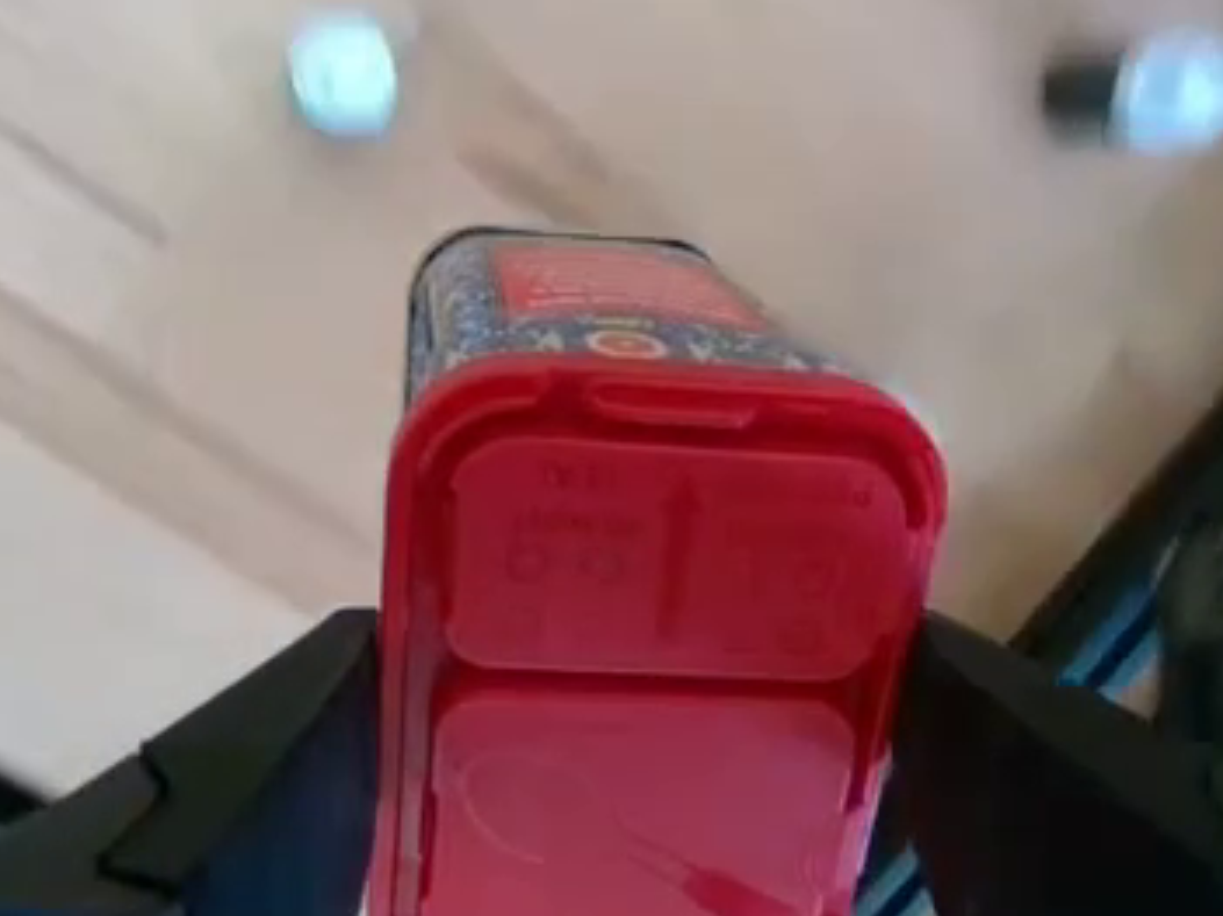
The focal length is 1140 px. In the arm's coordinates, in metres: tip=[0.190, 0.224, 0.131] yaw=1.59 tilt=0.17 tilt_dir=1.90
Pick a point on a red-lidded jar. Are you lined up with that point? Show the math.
Red-lidded jar: pixel (649, 653)
Where the gripper would land: (648, 664)
Offset right in the image ≈ -0.003 m
Offset up in the image ≈ 0.006 m
Image right, in the arm's axes = (cos(yaw), sin(yaw)) = (cos(1.59), sin(1.59)) = (-0.019, 1.000)
Image up, in the arm's axes = (-sin(yaw), cos(yaw)) = (-1.000, -0.019)
Move = offset right * image right + offset up * image up = -0.003 * (-0.019, 1.000) + 0.006 * (-1.000, -0.019) = (-0.006, -0.003) m
Goal = tip + move = (0.190, 0.224) + (-0.006, -0.003) = (0.184, 0.221) m
Distance to move = sqrt((-0.006)^2 + (-0.003)^2) = 0.007 m
Lined up (within 0.02 m)? 0.007 < 0.02, so yes
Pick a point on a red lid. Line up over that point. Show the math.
Red lid: pixel (423, 761)
Where the gripper would land: (648, 664)
Offset right in the image ≈ -0.022 m
Offset up in the image ≈ -0.004 m
Image right, in the arm's axes = (cos(yaw), sin(yaw)) = (cos(1.59), sin(1.59)) = (-0.019, 1.000)
Image up, in the arm's axes = (-sin(yaw), cos(yaw)) = (-1.000, -0.019)
Move = offset right * image right + offset up * image up = -0.022 * (-0.019, 1.000) + (-0.004) * (-1.000, -0.019) = (0.004, -0.022) m
Goal = tip + move = (0.190, 0.224) + (0.004, -0.022) = (0.194, 0.202) m
Distance to move = sqrt(0.004^2 + (-0.022)^2) = 0.022 m
Lined up before the move (within 0.02 m)? 0.022 >= 0.02, so no
